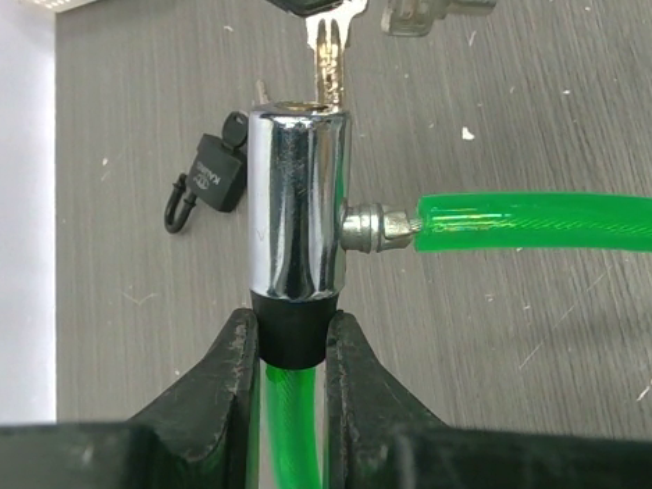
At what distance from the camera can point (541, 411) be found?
0.338 m

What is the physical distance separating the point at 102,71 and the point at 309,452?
2.077ft

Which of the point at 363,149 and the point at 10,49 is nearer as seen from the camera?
the point at 363,149

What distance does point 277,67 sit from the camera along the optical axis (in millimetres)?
505

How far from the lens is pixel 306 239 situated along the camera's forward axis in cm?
12.3

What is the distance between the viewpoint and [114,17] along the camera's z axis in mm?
676

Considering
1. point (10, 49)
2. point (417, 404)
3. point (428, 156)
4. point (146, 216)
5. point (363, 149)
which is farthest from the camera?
point (10, 49)

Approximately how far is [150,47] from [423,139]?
35.5 cm

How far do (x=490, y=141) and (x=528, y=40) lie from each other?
64 millimetres

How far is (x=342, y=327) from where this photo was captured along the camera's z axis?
0.131 metres

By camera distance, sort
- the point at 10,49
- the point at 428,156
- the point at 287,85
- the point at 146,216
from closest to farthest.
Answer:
the point at 428,156, the point at 287,85, the point at 146,216, the point at 10,49

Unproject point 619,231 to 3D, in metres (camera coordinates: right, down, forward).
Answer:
(0.063, -0.003, 0.132)

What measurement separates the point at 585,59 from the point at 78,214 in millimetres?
535

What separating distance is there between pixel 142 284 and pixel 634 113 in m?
0.435

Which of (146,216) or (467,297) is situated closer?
(467,297)

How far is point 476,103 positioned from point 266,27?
21.9cm

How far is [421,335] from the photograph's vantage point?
38.9 centimetres

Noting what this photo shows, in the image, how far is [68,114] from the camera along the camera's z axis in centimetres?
71.1

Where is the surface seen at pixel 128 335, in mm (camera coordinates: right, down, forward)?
(-193, 89, 577)

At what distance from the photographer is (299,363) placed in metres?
0.132

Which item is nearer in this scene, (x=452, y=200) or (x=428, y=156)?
(x=452, y=200)

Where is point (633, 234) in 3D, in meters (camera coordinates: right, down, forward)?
(0.066, -0.002, 0.133)

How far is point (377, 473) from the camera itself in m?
0.043
